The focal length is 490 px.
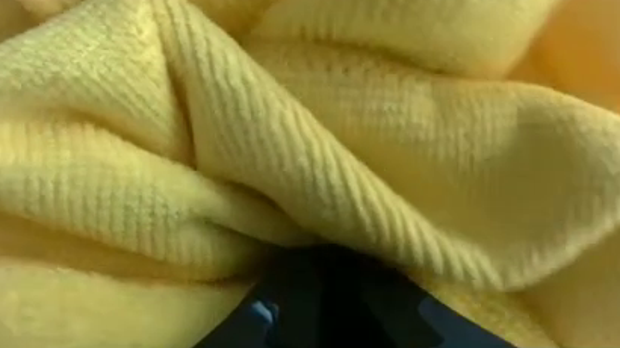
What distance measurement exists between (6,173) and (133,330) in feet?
0.104

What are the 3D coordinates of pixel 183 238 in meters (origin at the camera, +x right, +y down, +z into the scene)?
(-0.021, 0.011, 0.081)

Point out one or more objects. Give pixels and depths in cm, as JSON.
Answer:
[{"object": "yellow towel", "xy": [303, 132], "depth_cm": 7.6}]

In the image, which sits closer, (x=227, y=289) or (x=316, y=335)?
(x=316, y=335)

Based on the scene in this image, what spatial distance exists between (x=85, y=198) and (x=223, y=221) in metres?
0.022

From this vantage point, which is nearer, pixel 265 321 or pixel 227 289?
pixel 265 321

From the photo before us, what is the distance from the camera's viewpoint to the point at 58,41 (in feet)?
0.237

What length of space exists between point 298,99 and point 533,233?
42mm

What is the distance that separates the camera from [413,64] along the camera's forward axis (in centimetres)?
7.8

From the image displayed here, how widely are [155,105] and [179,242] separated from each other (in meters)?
0.023

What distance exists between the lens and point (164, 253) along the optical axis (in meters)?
0.080

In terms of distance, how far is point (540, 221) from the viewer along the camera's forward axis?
7.6cm

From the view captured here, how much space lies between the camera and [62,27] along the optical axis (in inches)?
2.91

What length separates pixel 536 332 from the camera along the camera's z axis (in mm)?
90

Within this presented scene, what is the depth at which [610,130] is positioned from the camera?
72mm

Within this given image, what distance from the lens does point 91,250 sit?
3.20 inches

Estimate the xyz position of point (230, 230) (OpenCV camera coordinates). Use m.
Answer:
(-0.014, 0.010, 0.086)
